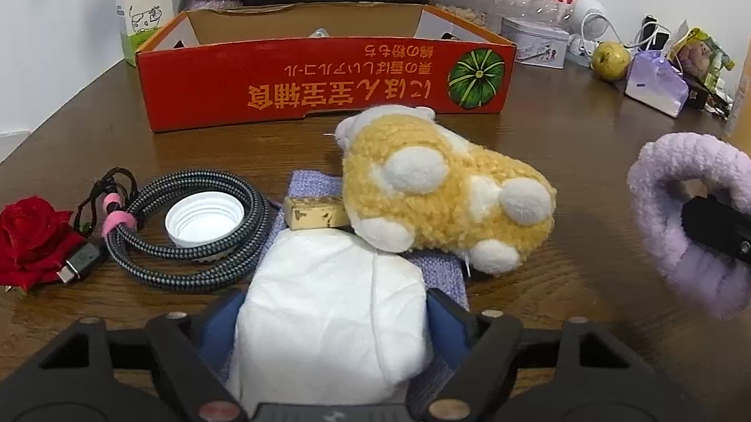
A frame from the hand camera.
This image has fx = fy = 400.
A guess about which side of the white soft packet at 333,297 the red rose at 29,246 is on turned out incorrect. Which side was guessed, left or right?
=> Right
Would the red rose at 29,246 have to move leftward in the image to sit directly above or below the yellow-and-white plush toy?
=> No
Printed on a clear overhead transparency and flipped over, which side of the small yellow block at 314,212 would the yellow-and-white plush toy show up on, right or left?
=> Left
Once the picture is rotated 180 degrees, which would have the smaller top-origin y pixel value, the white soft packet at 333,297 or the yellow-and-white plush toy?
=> The white soft packet
